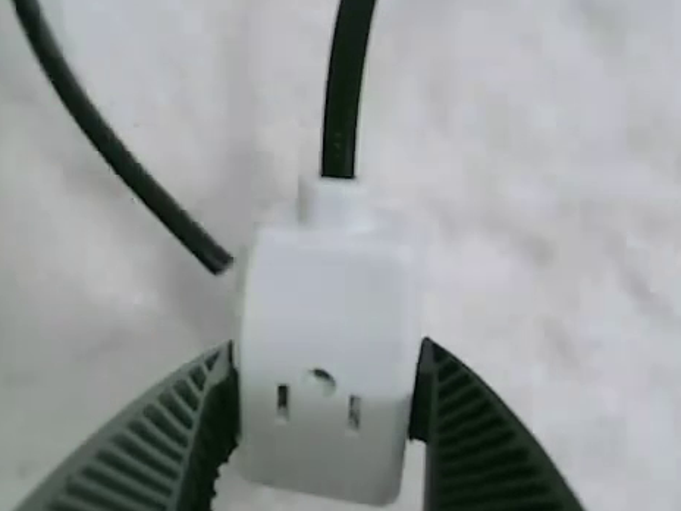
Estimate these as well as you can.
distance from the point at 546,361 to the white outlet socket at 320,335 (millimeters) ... 62
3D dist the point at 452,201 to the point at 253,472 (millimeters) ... 63
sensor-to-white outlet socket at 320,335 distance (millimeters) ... 103
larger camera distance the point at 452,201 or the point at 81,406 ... point at 81,406
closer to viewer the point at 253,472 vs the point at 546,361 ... point at 253,472
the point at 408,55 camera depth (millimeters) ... 124
